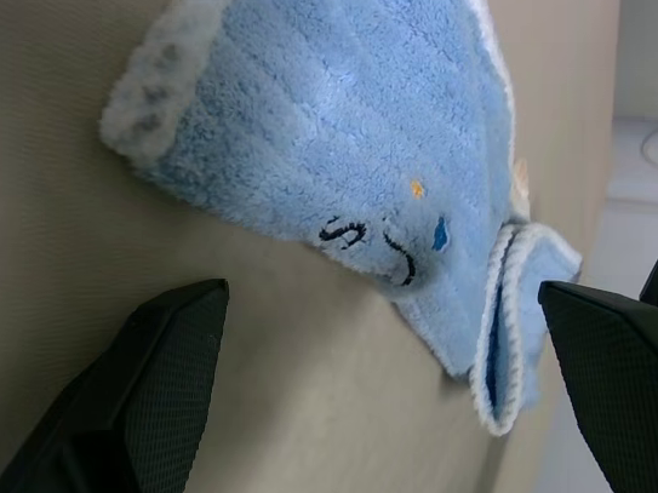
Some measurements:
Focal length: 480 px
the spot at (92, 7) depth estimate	69 millimetres
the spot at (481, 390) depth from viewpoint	216 millimetres
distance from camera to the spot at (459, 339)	188 millimetres
